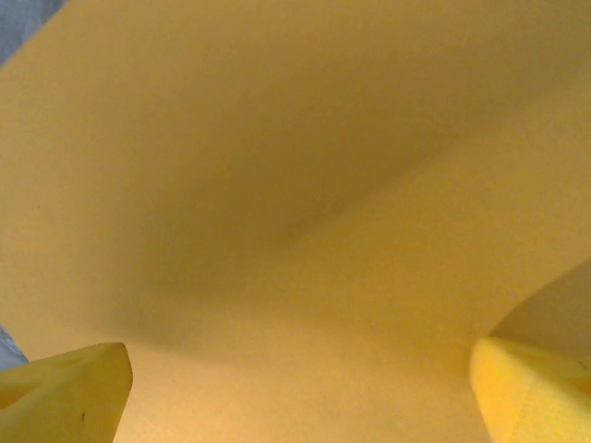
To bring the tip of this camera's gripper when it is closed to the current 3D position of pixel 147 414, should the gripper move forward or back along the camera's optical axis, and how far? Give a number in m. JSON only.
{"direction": "forward", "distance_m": 0.020}

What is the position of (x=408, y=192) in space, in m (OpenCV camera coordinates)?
(0.028, -0.007, 0.090)

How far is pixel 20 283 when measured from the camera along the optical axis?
0.112 metres

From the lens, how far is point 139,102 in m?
0.096

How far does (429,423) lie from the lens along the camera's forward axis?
100mm

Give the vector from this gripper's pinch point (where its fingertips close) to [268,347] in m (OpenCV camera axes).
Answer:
(-0.009, 0.000, 0.010)

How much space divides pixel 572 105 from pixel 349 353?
0.081m

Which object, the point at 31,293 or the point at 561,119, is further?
the point at 31,293

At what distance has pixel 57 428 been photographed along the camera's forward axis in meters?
0.068

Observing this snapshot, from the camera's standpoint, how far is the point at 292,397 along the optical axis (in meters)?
0.105

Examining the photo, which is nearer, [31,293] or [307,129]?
[307,129]

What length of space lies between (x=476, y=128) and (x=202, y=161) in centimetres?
6.9

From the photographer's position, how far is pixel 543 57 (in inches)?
3.16

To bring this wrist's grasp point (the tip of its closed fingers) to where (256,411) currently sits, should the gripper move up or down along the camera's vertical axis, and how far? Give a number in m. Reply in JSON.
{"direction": "down", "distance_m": 0.021}

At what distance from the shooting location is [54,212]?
0.346 feet

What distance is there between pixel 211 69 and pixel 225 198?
33mm

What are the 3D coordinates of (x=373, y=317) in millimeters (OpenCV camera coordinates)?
(21, 26, 97)

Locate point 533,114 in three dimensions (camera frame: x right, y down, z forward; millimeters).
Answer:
(55, -25, 82)

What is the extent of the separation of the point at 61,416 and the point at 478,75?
114 millimetres

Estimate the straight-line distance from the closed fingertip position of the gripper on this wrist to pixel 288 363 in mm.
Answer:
11

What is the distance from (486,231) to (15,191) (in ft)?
0.433

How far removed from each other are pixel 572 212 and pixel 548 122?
0.022m

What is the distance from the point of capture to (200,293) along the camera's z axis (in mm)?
103

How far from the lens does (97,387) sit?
0.264 feet
